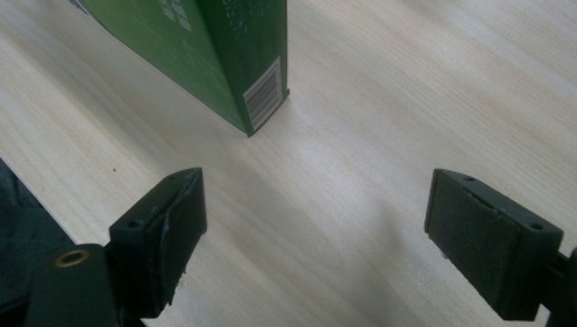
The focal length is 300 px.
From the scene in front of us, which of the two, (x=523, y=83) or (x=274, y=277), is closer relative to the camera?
(x=274, y=277)

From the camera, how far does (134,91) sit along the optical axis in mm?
141

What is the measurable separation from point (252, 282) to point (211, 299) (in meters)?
0.02

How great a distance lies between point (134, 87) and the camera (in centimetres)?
14.1

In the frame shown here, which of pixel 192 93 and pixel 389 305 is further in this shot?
pixel 192 93

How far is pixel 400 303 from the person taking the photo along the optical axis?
4.41 inches

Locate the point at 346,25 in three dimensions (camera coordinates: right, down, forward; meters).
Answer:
(0.030, -0.070, 0.149)

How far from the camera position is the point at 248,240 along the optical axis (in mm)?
120

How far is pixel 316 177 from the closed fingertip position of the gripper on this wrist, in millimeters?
15

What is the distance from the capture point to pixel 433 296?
11.2 cm

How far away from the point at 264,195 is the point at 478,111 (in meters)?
0.10

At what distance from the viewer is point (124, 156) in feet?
0.43

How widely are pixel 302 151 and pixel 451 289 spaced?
0.261ft

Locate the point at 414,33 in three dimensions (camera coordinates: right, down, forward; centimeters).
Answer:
(6.3, -6.5, 14.7)

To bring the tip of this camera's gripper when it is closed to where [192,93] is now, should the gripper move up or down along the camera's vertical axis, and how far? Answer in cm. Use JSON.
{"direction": "up", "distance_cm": 3.8}

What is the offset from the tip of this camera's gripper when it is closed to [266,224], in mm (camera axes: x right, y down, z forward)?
(-18, 18, 10)

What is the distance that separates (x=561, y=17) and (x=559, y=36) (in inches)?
0.48

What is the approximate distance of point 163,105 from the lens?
13.8cm

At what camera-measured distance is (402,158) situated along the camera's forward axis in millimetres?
129

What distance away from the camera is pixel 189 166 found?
0.426 ft

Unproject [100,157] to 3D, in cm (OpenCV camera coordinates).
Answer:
(-8.4, -0.3, 13.1)

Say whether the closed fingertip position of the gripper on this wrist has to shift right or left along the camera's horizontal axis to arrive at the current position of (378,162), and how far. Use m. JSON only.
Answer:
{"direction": "right", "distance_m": 0.031}

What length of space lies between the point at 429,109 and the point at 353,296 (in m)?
0.09

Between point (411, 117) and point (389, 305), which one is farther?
point (411, 117)
